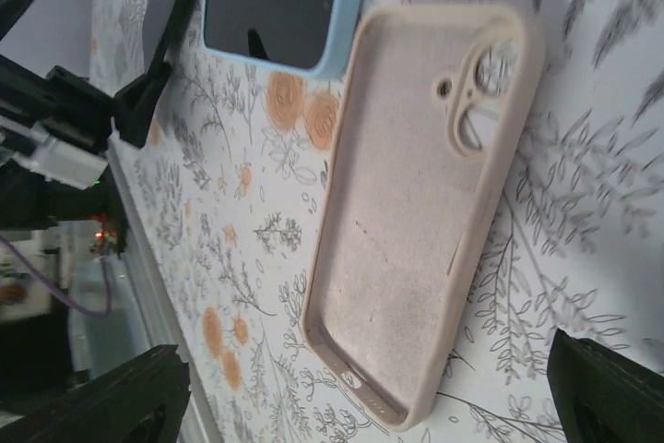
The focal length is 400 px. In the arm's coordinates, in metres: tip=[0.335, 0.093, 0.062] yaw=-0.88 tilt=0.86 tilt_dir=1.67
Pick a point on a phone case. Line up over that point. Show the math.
Phone case: at (445, 60)
Where the gripper would land: (486, 325)
Error right in the image: about -0.012 m
Error up in the image: about 0.090 m
Image right, in the arm's axes = (cos(yaw), sin(yaw)) = (cos(-0.88), sin(-0.88)) = (0.637, -0.771)
Image up, in the arm's axes = (-sin(yaw), cos(yaw)) = (0.771, 0.637)
Move = error right * image right + error up * image up = -0.012 * (0.637, -0.771) + 0.090 * (0.771, 0.637) = (0.062, 0.067) m
Target = tip + move = (0.335, 0.093) + (0.062, 0.067) = (0.397, 0.160) m
Length of the move = sqrt(0.062^2 + 0.067^2) = 0.091 m
Lined up to begin with (within 0.02 m)? 0.091 >= 0.02, so no
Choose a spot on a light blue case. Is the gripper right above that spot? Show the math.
Light blue case: at (329, 69)
Where the gripper would land: (486, 325)
Error right in the image: about -0.068 m
Error up in the image: about 0.102 m
Image right, in the arm's axes = (cos(yaw), sin(yaw)) = (cos(-0.88), sin(-0.88)) = (0.637, -0.771)
Image up, in the arm's axes = (-sin(yaw), cos(yaw)) = (0.771, 0.637)
Move = error right * image right + error up * image up = -0.068 * (0.637, -0.771) + 0.102 * (0.771, 0.637) = (0.035, 0.117) m
Target = tip + move = (0.335, 0.093) + (0.035, 0.117) = (0.370, 0.210) m
Length of the move = sqrt(0.035^2 + 0.117^2) = 0.122 m
Lined up (within 0.02 m)? 0.122 >= 0.02, so no
